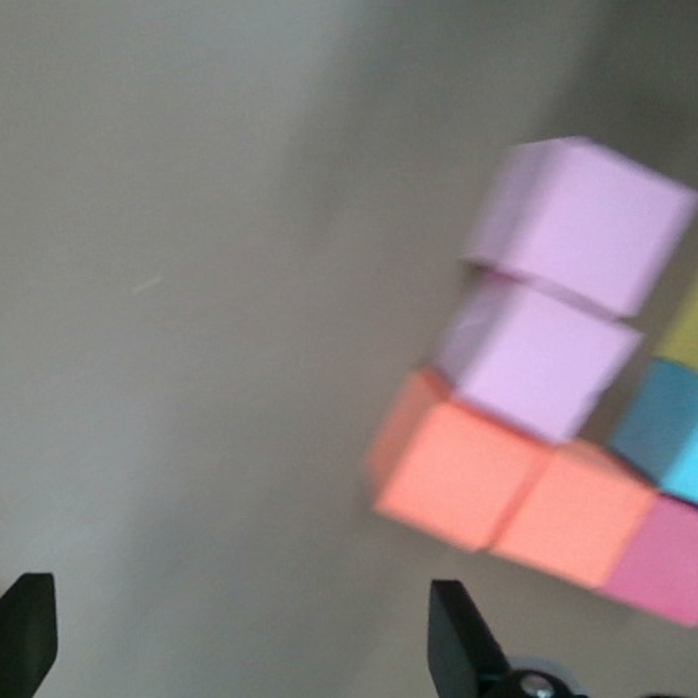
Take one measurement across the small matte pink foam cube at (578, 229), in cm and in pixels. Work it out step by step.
True size ≈ 6.0 cm
Opposite edges: (553, 283), (616, 153)
Size in the image = √((616 − 553)² + (283 − 153)²) = 144 px
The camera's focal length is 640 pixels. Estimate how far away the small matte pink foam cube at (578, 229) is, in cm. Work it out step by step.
Distance from the camera = focal length × true size ÷ size in the image = 640 × 6.0 ÷ 144 = 26.7 cm
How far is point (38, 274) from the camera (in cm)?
33.9
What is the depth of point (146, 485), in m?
0.37
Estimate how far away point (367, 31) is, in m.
0.31
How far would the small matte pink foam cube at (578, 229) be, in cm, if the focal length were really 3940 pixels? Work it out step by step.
Distance from the camera = focal length × true size ÷ size in the image = 3940 × 6.0 ÷ 144 = 164.2 cm
